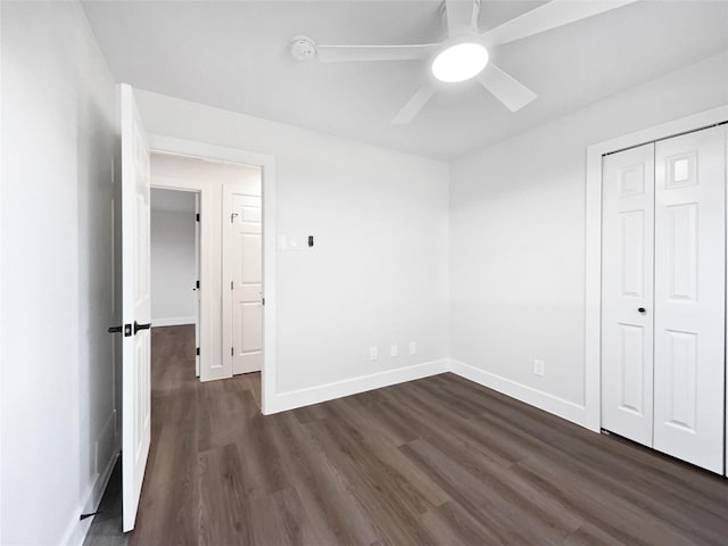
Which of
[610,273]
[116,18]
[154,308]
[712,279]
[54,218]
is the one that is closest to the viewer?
[54,218]

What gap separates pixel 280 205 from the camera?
2.54m

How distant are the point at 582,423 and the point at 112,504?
3.04m

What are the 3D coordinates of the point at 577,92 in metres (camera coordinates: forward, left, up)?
(2.08, -1.46, 1.24)

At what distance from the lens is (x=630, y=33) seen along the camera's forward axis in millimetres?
1537

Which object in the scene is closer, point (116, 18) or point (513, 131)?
point (116, 18)

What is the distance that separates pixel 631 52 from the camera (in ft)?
5.52

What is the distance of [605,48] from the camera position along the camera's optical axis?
164 cm

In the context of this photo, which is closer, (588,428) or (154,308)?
(588,428)

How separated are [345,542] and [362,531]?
0.09 meters

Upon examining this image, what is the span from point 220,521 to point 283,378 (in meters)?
1.17

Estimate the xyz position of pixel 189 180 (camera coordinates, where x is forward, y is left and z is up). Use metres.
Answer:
(3.13, 1.81, 0.96)

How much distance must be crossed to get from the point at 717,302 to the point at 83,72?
354 centimetres

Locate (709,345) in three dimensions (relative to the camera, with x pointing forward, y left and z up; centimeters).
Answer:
(177, -202, -42)

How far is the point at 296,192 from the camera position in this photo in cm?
261

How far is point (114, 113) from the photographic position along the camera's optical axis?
1909 millimetres

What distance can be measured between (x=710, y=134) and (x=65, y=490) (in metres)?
3.65

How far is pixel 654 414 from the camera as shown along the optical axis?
1.98 m

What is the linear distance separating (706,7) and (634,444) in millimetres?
2496

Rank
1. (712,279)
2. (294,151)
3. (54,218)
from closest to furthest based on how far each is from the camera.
(54,218)
(712,279)
(294,151)

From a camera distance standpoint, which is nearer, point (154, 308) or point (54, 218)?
point (54, 218)

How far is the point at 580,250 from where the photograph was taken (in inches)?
92.4

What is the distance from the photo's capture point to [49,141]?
1096 millimetres
